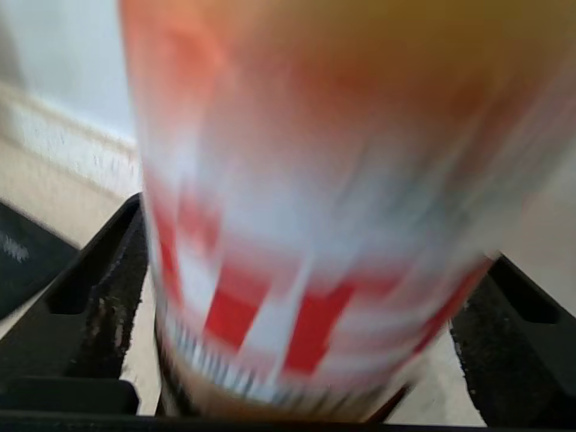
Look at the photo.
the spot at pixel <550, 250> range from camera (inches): 7.9
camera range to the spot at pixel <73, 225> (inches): 9.6
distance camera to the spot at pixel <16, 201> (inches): 9.9
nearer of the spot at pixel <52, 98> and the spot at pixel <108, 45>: spot at pixel <108, 45>
